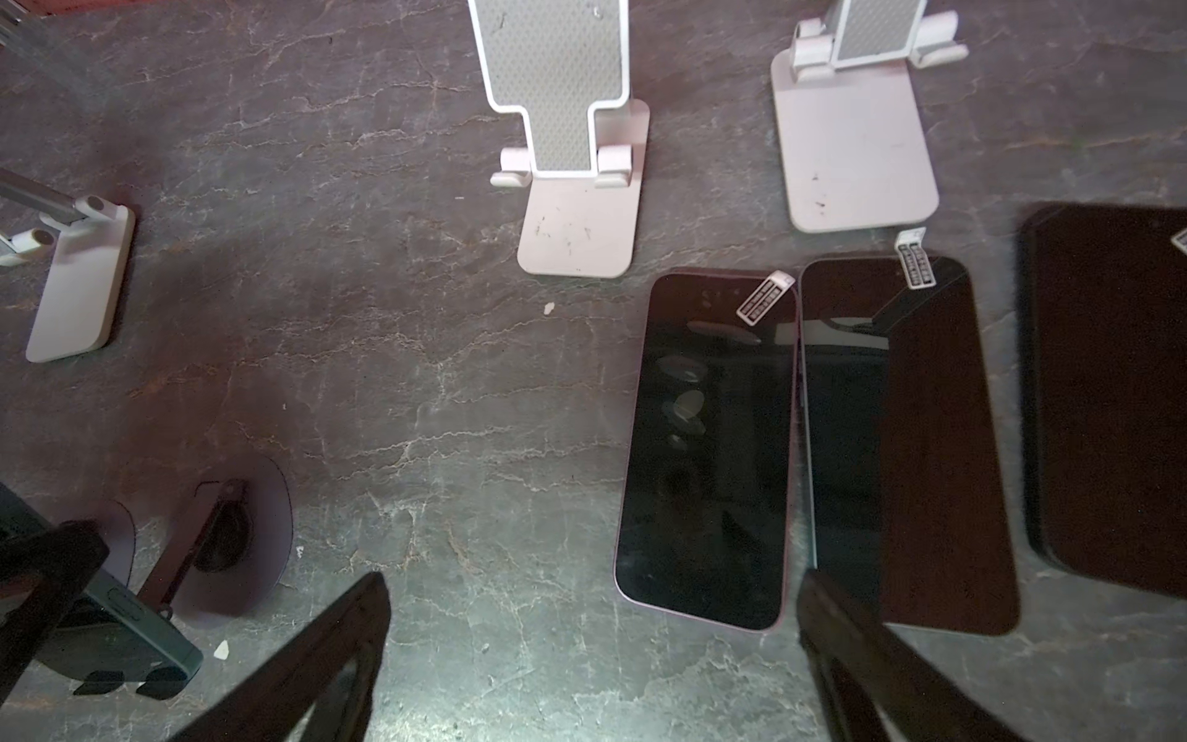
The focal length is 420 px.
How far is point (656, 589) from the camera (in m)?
0.18
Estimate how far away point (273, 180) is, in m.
0.31
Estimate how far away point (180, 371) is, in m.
0.28
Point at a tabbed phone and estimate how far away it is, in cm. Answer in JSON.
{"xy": [702, 527], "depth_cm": 18.3}
